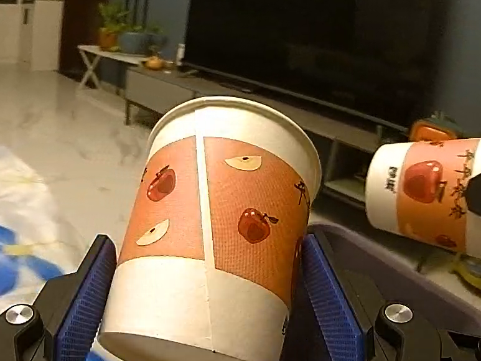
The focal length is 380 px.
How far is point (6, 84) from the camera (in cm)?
329.7
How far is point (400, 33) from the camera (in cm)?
136.5
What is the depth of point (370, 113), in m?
1.528
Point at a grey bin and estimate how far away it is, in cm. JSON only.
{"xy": [451, 312], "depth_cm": 27.4}
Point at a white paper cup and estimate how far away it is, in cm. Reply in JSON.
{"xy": [215, 243], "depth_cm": 9.4}
